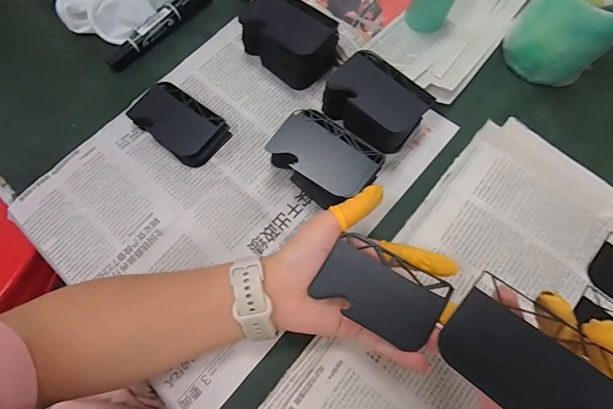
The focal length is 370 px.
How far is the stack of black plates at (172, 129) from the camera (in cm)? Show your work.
Endpoints: (144, 94), (215, 152)
Real size ≈ 9.1 cm
Apparent size = √((215 - 144)² + (152 - 94)²) = 92 px
Depth = focal length × real size / apparent size = 370 × 9.1 / 92 = 36.6 cm
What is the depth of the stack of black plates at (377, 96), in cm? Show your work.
Endpoints: (333, 71), (414, 130)
Real size ≈ 9.4 cm
Apparent size = √((414 - 333)² + (130 - 71)²) = 100 px
Depth = focal length × real size / apparent size = 370 × 9.4 / 100 = 34.8 cm
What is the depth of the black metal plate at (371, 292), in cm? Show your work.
Endpoints: (325, 261), (437, 323)
Real size ≈ 9.0 cm
Apparent size = √((437 - 325)² + (323 - 261)²) = 128 px
Depth = focal length × real size / apparent size = 370 × 9.0 / 128 = 26.0 cm
